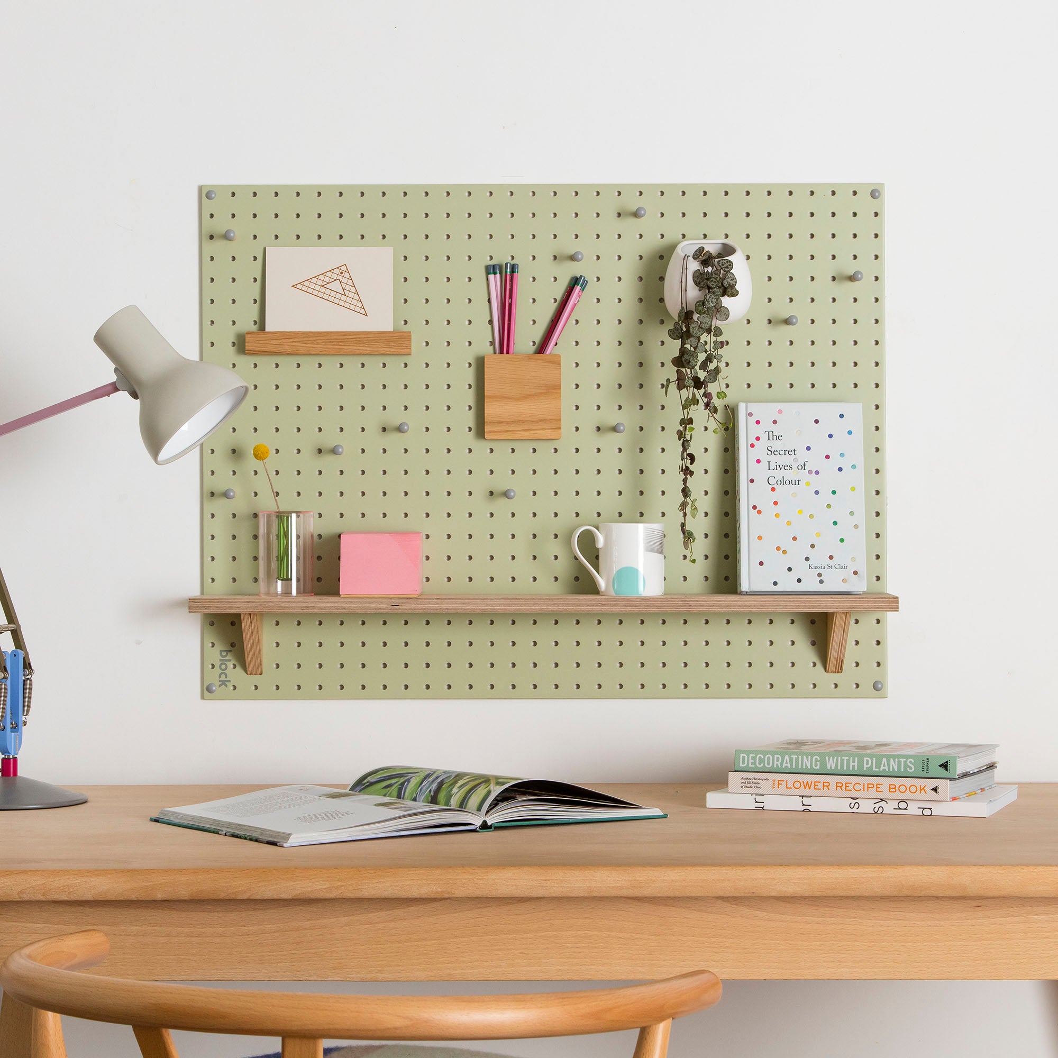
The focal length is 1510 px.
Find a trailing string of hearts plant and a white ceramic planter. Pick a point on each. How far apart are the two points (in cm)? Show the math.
Trailing string of hearts plant: pixel (700, 367), depth ≈ 167.6 cm
White ceramic planter: pixel (691, 265), depth ≈ 167.3 cm
Difference across the image ≈ 11.3 cm
Depth difference = 167.6 - 167.3 = 0.3 cm
Straight-line distance = √(difference across the image² + depth difference²) = √(11.3² + 0.3²) = 11.3 cm
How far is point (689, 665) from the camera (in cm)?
173.3
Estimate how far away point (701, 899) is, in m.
1.33
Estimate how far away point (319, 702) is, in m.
1.73
